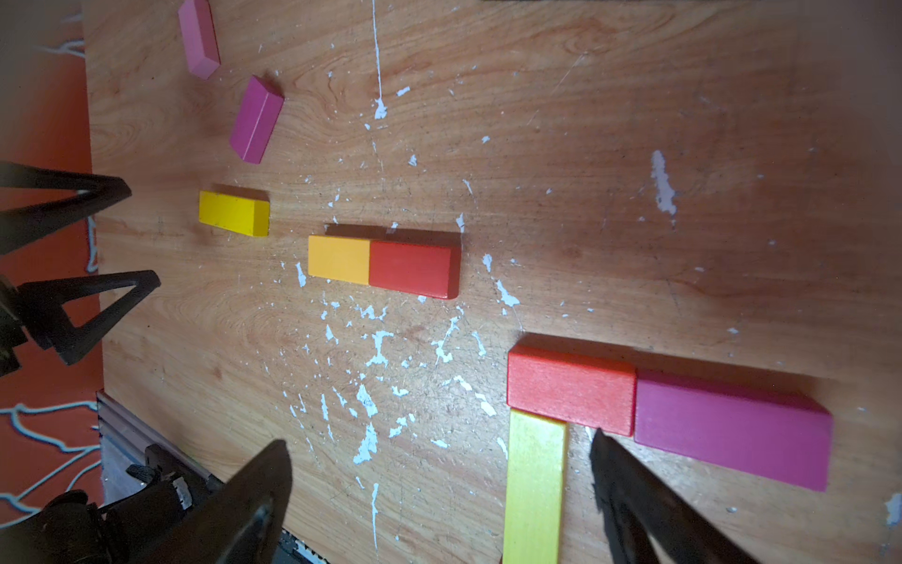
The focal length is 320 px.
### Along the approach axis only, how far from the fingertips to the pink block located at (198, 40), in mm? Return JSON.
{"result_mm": 296}

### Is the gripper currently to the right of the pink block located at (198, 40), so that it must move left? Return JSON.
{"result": true}

